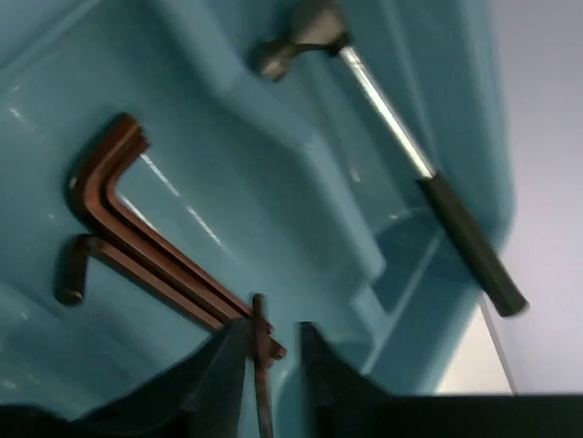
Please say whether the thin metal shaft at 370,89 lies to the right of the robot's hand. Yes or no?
Yes.
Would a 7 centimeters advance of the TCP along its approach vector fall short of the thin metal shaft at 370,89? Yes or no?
Yes.
